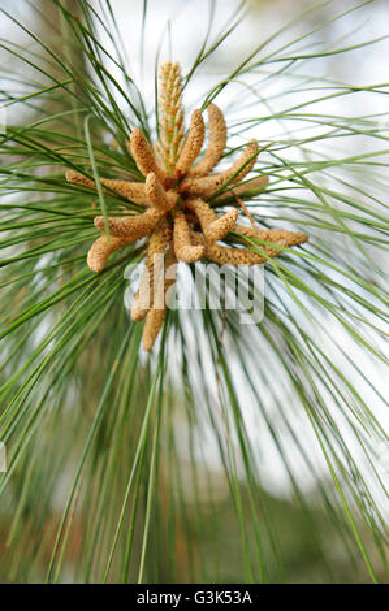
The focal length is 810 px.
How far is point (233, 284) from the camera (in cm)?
28.5
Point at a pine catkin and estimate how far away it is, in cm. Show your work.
Location: (171, 115)
Edge pixels: (169, 61), (171, 173)
Span in pixels = √((171 − 169)² + (173 − 61)²) = 112 px
Real span ≈ 3.6 cm
Depth = focal length × real span / span in pixels = 810 × 3.6 / 112 = 26.0 cm
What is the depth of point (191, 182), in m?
0.252
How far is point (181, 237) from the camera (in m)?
0.240
